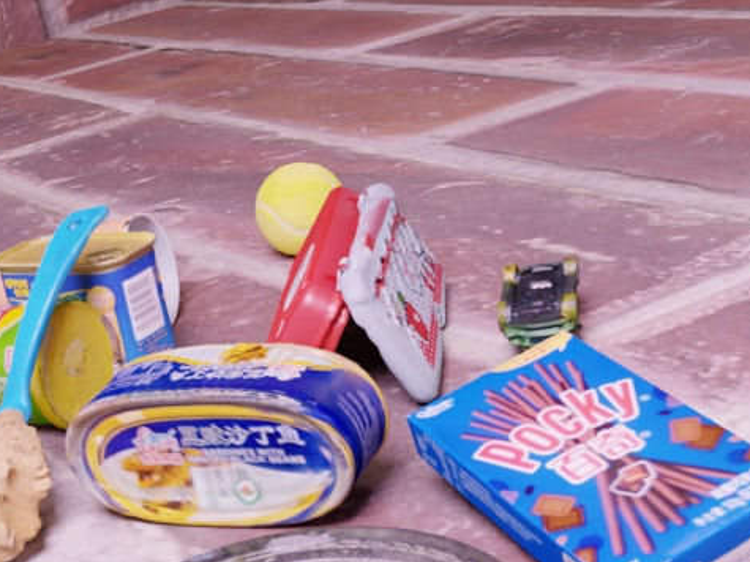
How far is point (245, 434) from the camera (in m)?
0.644
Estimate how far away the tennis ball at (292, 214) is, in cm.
103.0
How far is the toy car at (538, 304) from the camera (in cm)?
79.5
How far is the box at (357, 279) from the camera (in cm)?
82.2
